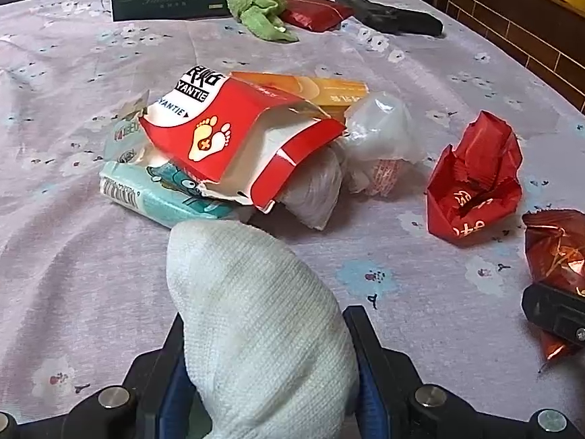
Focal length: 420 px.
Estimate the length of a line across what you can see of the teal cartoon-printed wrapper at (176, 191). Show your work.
Physical span ~ 2.7 cm
Edges: (161, 223), (185, 173)
Span in the image = sqrt((185 - 161)**2 + (223 - 173)**2) = 55 px
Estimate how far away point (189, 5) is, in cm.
45.1
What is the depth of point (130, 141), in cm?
21.0
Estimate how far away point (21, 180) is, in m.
0.222
